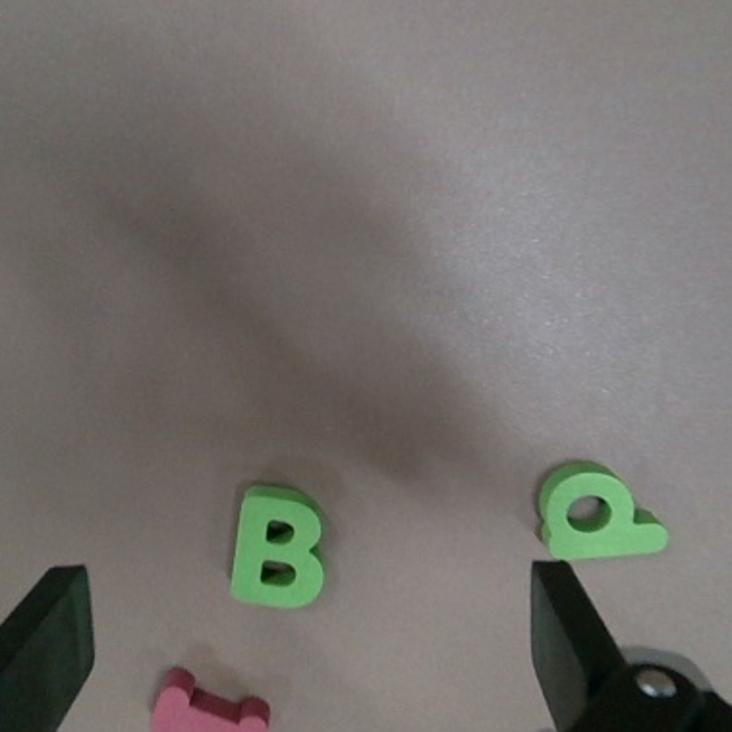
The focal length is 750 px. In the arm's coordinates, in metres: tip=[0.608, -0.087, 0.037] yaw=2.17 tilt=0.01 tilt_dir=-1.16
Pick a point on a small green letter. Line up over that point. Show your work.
Small green letter: pixel (277, 570)
Going straight down, the gripper lands at: (321, 507)
Error right in the picture: about -0.013 m
Error up in the picture: about -0.020 m
Picture right, in the arm's axes = (cos(yaw), sin(yaw)) = (cos(2.17), sin(2.17)) = (-0.564, 0.826)
Picture up, in the arm's axes = (-sin(yaw), cos(yaw)) = (-0.826, -0.564)
Move = error right * picture right + error up * picture up = -0.013 * (-0.564, 0.826) + (-0.020) * (-0.826, -0.564) = (0.024, 0.001) m
Target = tip + move = (0.608, -0.087) + (0.024, 0.001) = (0.632, -0.086) m
Distance to move = sqrt(0.024^2 + 0.001^2) = 0.024 m
Lined up before moving (within 0.02 m)? 0.024 >= 0.02, so no
